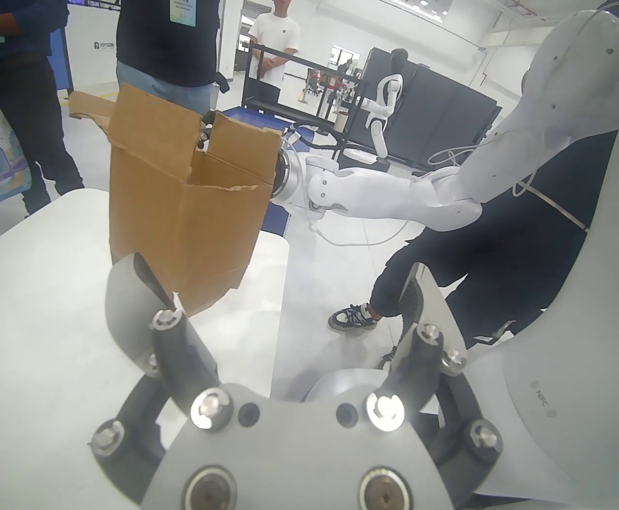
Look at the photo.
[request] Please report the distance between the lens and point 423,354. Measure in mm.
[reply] around 75 millimeters
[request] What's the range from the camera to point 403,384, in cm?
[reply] around 6.6 centimeters
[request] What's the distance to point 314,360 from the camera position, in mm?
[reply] around 1156 millimeters
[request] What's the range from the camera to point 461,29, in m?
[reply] around 4.673 meters
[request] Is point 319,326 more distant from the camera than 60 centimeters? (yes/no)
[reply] yes
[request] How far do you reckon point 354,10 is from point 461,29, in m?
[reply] around 2.451 meters
